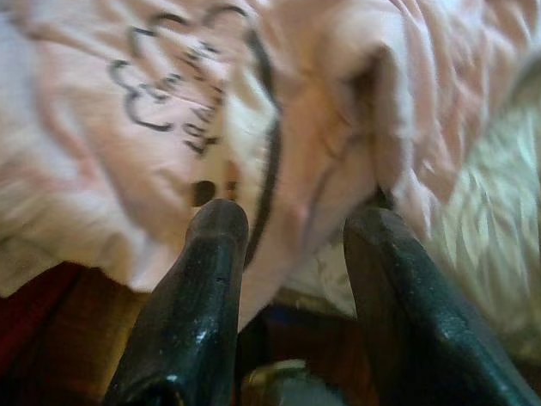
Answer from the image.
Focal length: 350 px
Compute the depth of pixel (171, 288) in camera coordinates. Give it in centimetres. 6.3 centimetres
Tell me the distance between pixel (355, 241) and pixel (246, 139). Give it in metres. 0.139 metres
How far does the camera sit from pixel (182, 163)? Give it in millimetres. 238 millimetres
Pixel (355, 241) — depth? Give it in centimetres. 9.4 centimetres
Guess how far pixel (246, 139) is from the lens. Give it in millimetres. 218 millimetres
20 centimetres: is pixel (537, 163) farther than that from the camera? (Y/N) Y
